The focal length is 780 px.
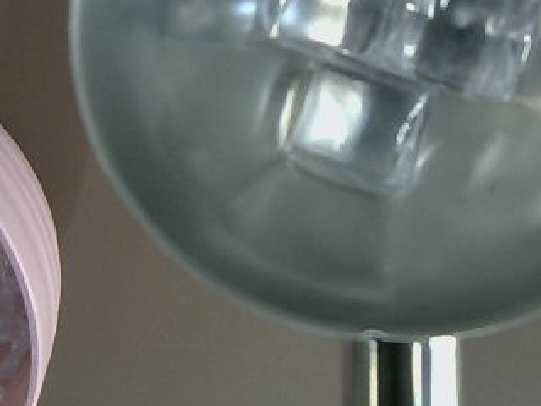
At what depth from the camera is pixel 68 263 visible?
0.374 meters

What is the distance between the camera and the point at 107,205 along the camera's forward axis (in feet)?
1.178

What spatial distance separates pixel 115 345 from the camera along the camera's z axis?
0.390m

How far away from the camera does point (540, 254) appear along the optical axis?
19.4cm

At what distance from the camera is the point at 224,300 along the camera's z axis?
0.372 m

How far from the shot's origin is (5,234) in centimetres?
26.0

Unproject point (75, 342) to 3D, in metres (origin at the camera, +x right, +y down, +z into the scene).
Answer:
(-0.095, 0.068, 0.393)

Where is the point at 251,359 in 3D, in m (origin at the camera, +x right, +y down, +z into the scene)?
(-0.009, 0.075, 0.384)

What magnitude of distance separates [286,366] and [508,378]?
0.106 metres

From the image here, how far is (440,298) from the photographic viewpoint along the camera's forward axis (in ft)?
0.520

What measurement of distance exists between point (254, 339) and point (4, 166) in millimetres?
152

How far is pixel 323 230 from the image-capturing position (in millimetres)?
170

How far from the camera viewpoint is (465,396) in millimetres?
377

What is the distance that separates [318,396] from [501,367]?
0.089m

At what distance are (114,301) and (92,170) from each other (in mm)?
67

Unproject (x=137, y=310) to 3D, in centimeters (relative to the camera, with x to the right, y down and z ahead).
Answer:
(-6.3, 5.1, 38.0)
